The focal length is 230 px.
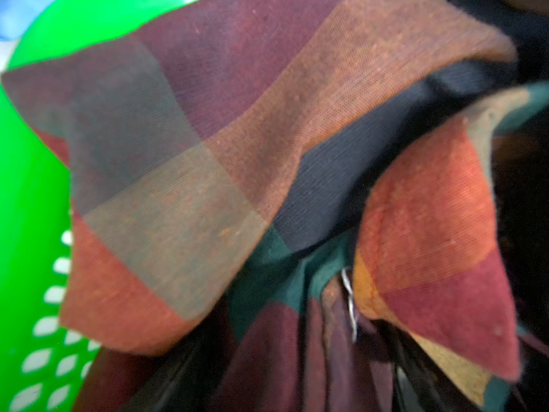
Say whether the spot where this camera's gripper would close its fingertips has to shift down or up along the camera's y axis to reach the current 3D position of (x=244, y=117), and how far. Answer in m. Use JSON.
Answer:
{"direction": "up", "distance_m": 0.078}

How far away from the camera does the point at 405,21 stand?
69mm

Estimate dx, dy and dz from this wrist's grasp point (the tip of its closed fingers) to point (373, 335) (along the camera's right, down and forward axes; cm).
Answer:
(3.0, -0.2, -1.0)

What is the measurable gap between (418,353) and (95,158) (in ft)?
0.382

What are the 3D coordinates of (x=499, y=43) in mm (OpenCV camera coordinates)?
(69, -47, 64)

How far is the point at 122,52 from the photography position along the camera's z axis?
80 millimetres

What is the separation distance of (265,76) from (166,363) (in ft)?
0.308

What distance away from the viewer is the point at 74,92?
77 mm

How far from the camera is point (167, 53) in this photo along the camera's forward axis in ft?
0.266

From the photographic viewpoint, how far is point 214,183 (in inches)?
3.20

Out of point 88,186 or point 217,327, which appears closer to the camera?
point 88,186

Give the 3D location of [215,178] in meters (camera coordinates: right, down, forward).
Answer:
(-0.020, -0.009, 0.081)

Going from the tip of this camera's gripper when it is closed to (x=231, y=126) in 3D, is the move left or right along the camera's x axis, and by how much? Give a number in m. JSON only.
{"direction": "left", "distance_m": 0.023}

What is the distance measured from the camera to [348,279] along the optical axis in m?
0.089

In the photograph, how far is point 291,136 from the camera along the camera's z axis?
7.6 centimetres

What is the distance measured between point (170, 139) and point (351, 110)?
0.061 metres

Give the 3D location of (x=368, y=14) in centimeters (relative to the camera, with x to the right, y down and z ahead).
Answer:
(3.0, -5.7, 7.0)

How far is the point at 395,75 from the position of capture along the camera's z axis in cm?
6.9

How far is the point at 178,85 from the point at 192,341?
0.276 feet

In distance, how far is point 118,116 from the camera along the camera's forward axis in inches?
3.06

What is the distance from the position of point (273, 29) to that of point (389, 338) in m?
0.113

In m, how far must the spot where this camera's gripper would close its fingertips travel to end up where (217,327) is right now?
0.030
